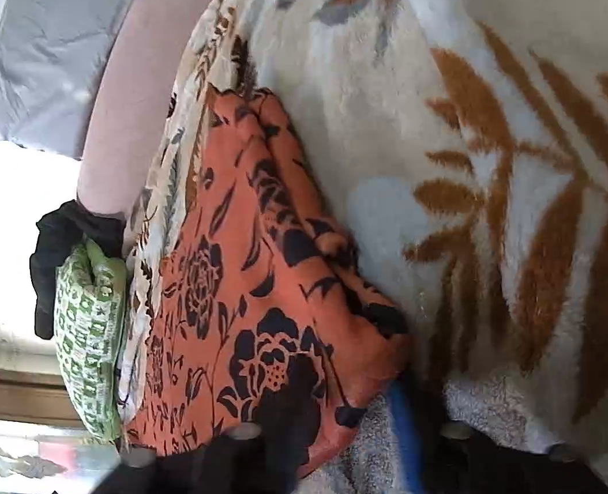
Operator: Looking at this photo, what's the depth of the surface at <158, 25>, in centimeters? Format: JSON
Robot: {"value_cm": 53.3}
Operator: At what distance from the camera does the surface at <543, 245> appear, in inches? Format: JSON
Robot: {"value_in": 2.9}
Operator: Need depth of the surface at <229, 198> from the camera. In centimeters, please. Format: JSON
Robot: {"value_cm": 22.6}
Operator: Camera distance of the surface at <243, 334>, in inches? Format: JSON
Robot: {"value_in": 7.0}
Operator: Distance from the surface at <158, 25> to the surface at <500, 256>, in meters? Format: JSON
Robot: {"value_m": 0.700}
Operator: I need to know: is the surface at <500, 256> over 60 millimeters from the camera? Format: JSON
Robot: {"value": true}
